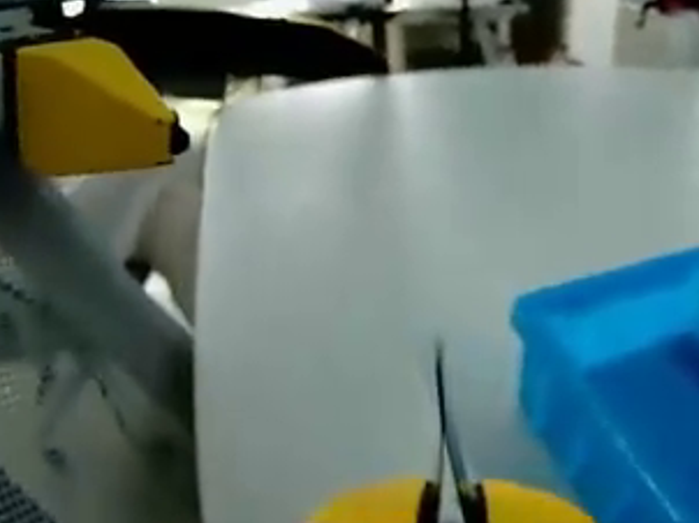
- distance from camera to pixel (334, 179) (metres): 0.423
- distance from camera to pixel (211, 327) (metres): 0.273
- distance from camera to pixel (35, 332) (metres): 0.189
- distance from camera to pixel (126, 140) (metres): 0.087
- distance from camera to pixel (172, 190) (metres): 0.972
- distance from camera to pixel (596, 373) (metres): 0.204
